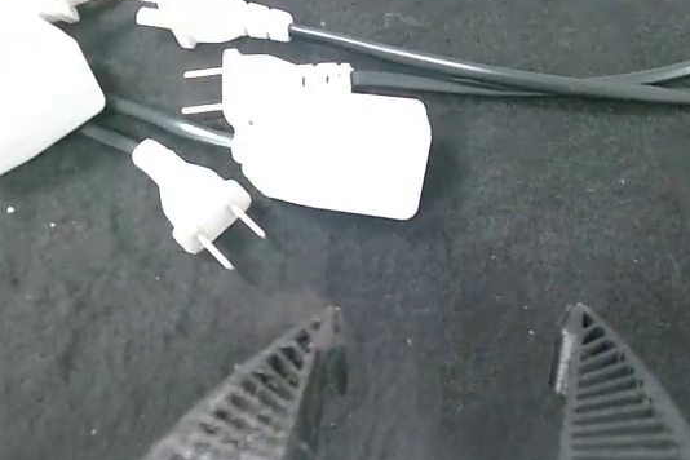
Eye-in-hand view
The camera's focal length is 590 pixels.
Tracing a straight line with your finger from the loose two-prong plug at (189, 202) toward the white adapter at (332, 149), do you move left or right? right
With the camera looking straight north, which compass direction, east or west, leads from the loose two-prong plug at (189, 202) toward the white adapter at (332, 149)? east
